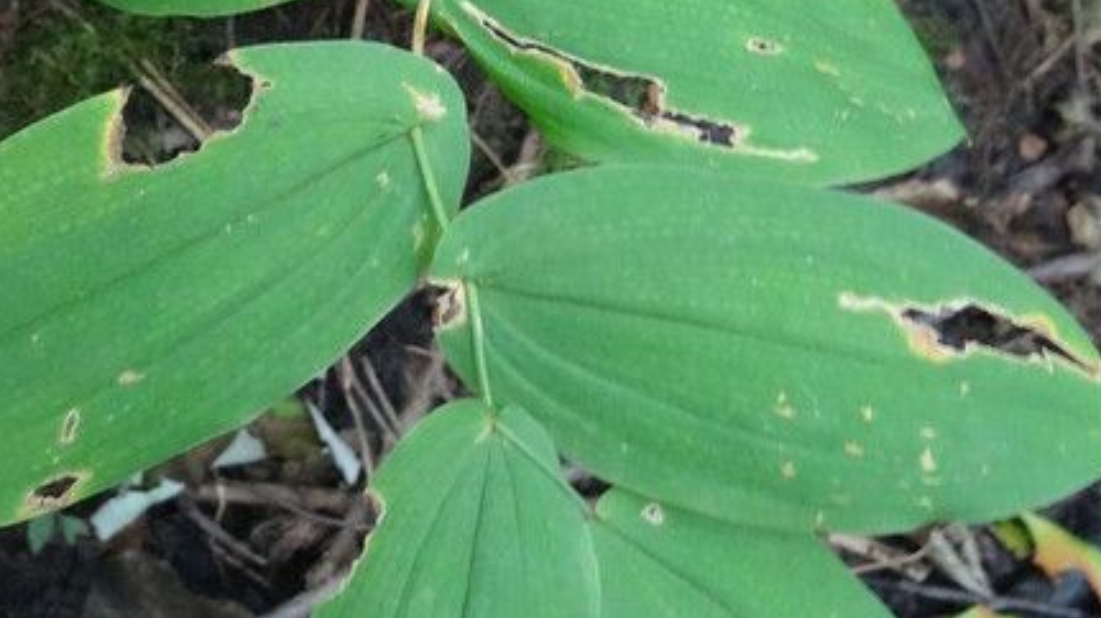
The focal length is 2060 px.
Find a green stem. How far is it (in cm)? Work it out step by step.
Pixel: (466, 287)
Opposite edges: (415, 126), (494, 404)
Apparent size = sqrt((494 - 415)^2 + (404 - 126)^2) = 289 px
Real size ≈ 3.7 cm
Distance from the camera = focal length * real size / apparent size = 2060 * 3.7 / 289 = 26.4 cm
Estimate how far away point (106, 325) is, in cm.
25.2
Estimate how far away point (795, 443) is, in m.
0.260
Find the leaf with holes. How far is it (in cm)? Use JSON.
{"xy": [98, 300], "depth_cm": 25.2}
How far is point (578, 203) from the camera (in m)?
0.265
